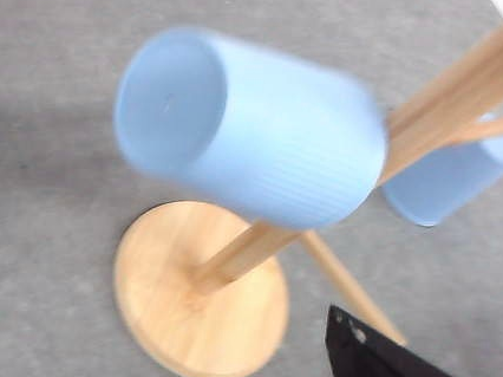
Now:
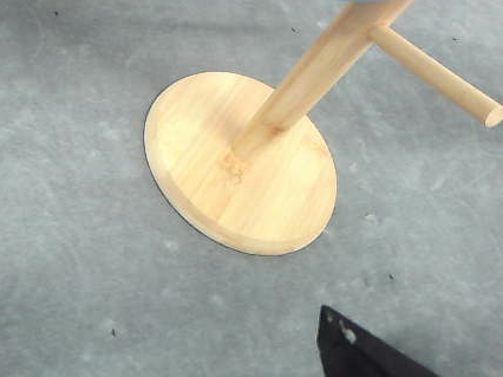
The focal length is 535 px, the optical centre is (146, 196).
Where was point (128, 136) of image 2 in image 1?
[99, 285]
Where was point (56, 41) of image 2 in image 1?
[27, 198]
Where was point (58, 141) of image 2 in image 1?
[38, 305]
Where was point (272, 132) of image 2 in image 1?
[226, 281]
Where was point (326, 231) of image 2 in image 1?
[280, 346]
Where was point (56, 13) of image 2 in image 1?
[23, 167]
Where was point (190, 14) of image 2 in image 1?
hidden
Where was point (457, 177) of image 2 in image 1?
[394, 262]
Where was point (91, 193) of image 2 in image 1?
[71, 353]
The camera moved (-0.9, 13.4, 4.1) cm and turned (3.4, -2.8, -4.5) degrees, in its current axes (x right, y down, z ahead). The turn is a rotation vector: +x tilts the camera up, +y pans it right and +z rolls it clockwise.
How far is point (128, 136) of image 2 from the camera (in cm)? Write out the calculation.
In image 1: (99, 285)
Lens distortion: small
With the camera's turn undone = (99, 285) rotated by (-3.4, 2.8, 4.5) degrees = (117, 315)
Parallax in y = 315 − 136 = 179 px
Pixels from centre = 315 − 196 = 119 px
Depth = (focal length × move down − pixels from centre × move ahead) / parallax = (535 × 13.4 − 119 × 4.1) / 179 = (7169 − 487.9) / 179 = 6681.1 / 179 = 37.3 cm
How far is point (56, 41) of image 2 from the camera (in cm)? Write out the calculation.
In image 1: (27, 198)
Lens distortion: small
With the camera's turn undone = (27, 198) rotated by (-3.4, 2.8, 4.5) degrees = (53, 221)
Parallax in y = 221 − 41 = 180 px
Pixels from centre = 221 − 196 = 25 px
Depth = (focal length × move down − pixels from centre × move ahead) / parallax = (535 × 13.4 − 25 × 4.1) / 180 = (7169 − 102.5) / 180 = 7066.5 / 180 = 39.3 cm
